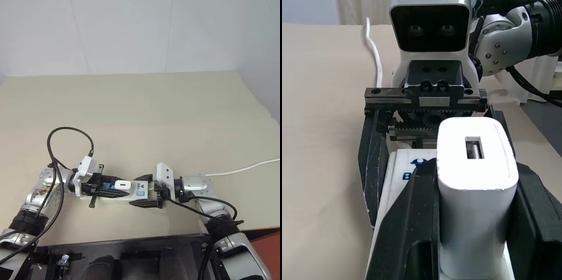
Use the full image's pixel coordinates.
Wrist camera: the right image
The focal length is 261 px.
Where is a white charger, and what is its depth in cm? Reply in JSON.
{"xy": [474, 192], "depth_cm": 6.8}
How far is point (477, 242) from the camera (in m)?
0.08
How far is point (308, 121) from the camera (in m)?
0.25
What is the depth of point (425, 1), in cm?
13.0
